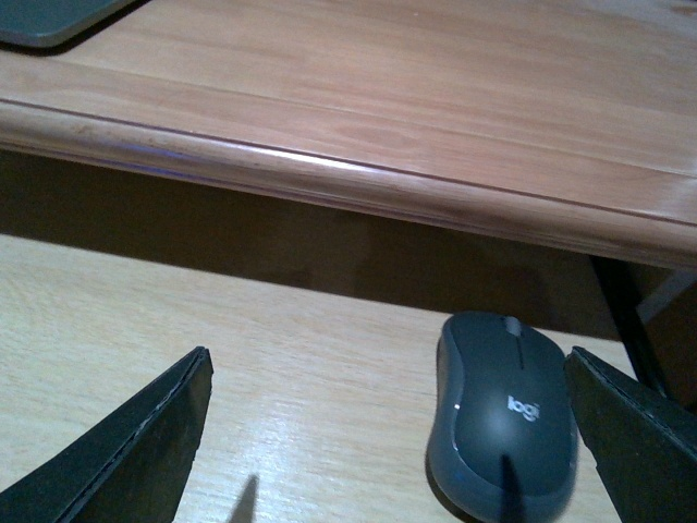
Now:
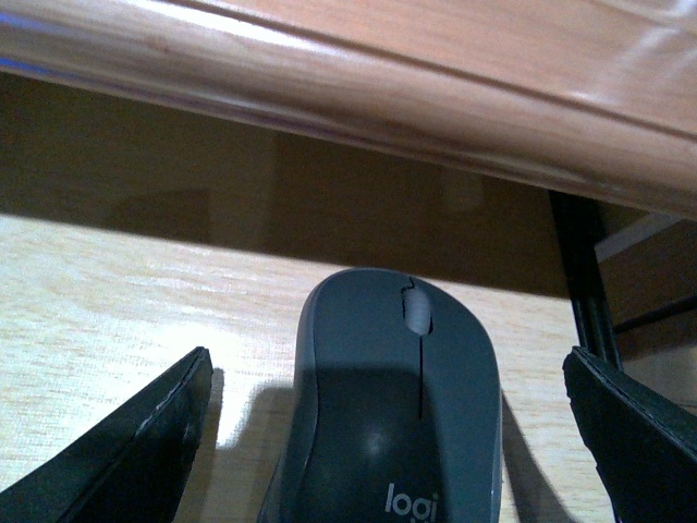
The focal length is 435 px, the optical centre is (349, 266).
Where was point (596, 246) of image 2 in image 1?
[637, 308]
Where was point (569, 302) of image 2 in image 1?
[621, 343]
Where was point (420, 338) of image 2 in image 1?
[517, 337]
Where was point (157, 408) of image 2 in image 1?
on the gripper
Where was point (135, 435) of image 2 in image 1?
on the gripper
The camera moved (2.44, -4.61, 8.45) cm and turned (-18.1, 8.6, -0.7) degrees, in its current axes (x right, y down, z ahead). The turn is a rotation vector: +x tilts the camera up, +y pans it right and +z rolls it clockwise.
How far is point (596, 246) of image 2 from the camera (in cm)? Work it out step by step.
In image 1: (637, 308)
Lens distortion: small
Without the rotation = (637, 308) rotated by (18.1, -8.6, 0.7) degrees = (555, 174)
Parallax in y = 174 - 246 = -72 px
Pixels from centre = 174 - 266 = -92 px
Depth = (focal length · move down - pixels from centre · move ahead) / parallax = (435 · (-4.61) - (-92) · 8.45) / (-72) = (-2005.35 - (-777.4)) / (-72) = -1227.95 / (-72) = 17.1 cm
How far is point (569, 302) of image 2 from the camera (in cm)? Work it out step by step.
In image 1: (621, 343)
Lens distortion: small
Without the rotation = (621, 343) rotated by (18.1, -8.6, 0.7) degrees = (536, 206)
Parallax in y = 206 - 302 = -96 px
Pixels from centre = 206 - 266 = -60 px
Depth = (focal length · move down - pixels from centre · move ahead) / parallax = (435 · (-4.61) - (-60) · 8.45) / (-96) = (-2005.35 - (-507)) / (-96) = -1498.35 / (-96) = 15.6 cm
